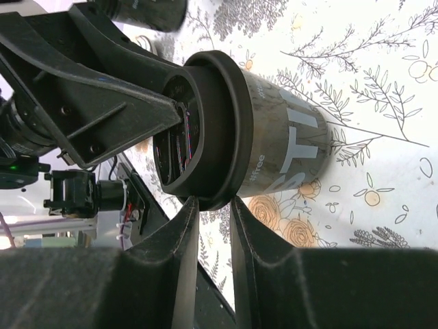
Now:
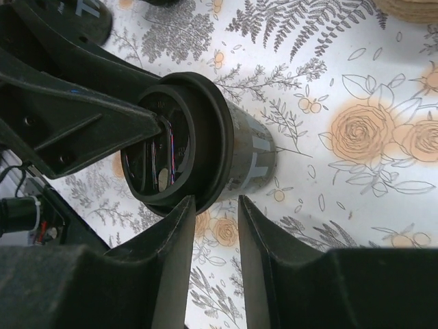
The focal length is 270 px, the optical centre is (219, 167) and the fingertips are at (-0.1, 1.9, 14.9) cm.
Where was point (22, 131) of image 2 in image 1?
[59, 120]
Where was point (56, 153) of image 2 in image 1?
[87, 142]
